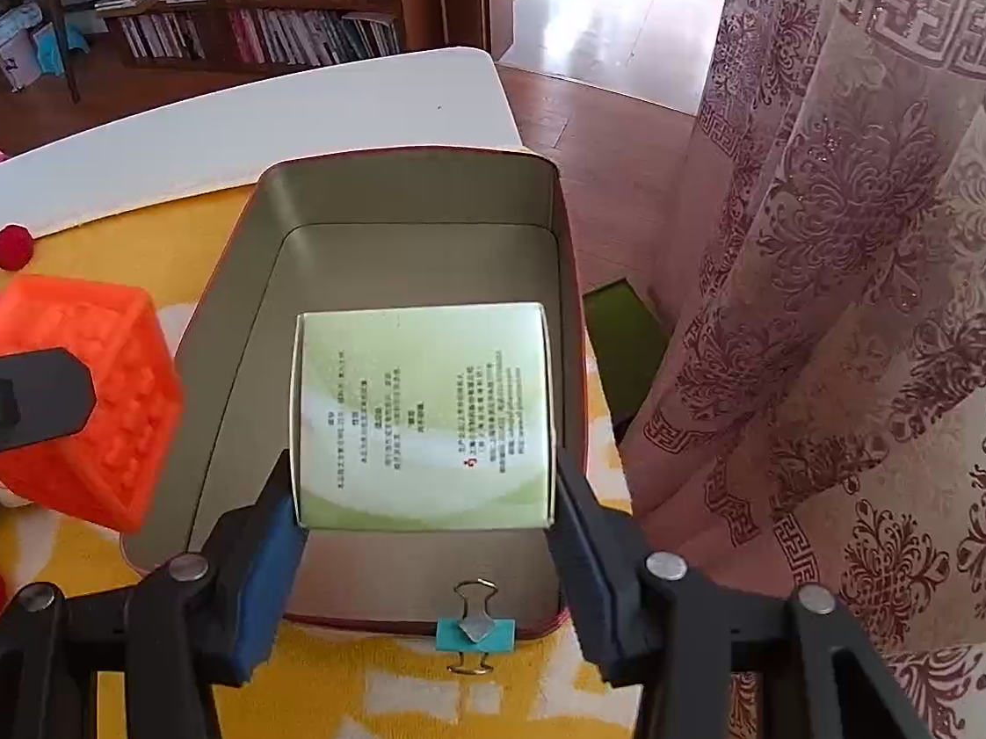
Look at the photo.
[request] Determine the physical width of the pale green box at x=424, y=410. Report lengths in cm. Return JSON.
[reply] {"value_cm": 5.1}
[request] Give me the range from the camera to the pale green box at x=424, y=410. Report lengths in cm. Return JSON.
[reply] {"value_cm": 10.2}
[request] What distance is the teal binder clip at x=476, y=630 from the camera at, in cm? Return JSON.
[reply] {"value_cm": 15.0}
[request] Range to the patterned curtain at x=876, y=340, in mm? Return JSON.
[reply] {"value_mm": 214}
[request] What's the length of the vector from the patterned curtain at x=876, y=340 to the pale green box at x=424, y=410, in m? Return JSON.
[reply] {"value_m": 0.267}
